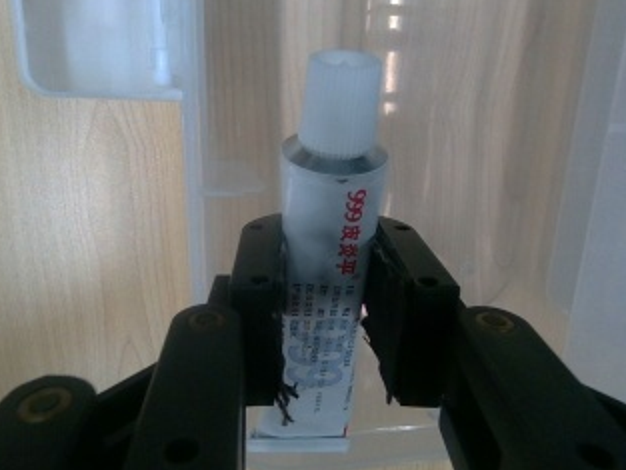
depth from camera for point [81, 251]
=> 0.216 m
The small white ointment tube: less than 0.2 m from camera? (yes/no)
=> yes
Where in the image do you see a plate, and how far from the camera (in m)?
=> plate not found
